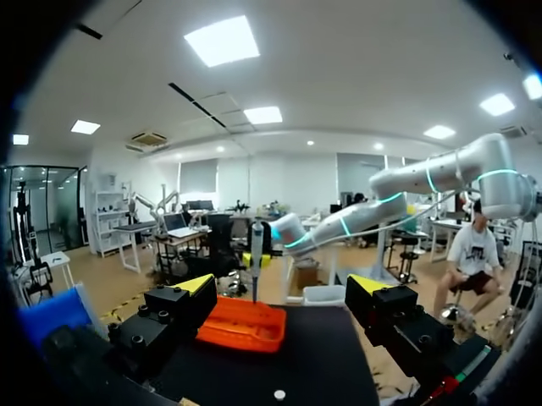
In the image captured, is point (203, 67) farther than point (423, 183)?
Yes

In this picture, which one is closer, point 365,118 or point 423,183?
point 423,183

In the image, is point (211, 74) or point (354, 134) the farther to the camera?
point (354, 134)

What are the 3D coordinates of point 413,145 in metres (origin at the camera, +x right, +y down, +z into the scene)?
(3.310, -1.620, 3.304)

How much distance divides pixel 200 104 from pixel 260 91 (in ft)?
3.097

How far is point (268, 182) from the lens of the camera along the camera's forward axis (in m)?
5.157

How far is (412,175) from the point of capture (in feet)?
1.310

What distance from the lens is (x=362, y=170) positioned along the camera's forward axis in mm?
4904

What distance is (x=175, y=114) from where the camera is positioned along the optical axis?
7.608 ft

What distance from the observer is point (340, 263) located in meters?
2.978

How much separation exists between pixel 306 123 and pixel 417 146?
9.549ft

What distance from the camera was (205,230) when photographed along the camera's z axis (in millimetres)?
2225

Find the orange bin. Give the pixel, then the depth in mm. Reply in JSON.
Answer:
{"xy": [241, 326], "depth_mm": 490}

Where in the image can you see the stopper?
(278, 394)

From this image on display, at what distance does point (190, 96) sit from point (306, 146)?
3220mm

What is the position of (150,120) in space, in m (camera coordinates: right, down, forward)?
(-2.273, -1.605, 2.254)

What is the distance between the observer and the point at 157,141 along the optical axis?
3.272 meters

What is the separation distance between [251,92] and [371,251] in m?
3.756

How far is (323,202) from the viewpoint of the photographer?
5051 mm
